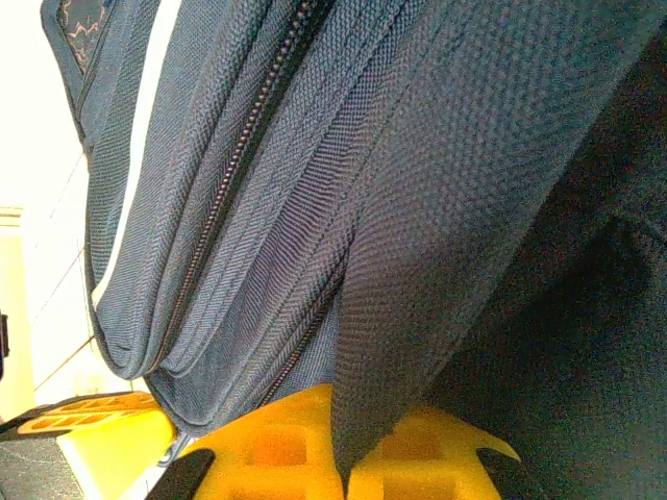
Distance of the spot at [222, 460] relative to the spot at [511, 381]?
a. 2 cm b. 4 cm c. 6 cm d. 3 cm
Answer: c.
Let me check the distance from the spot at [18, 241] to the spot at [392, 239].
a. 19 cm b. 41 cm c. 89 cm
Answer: c.
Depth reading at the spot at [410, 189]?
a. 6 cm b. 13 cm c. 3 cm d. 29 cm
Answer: a.
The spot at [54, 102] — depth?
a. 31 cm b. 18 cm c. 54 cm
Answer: c.
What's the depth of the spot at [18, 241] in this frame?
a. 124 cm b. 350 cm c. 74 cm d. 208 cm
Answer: c.
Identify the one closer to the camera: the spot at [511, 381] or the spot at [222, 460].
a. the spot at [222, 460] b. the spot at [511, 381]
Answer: a.
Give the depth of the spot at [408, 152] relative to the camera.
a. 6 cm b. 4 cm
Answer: a.
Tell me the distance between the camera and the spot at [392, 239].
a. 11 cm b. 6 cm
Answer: b.
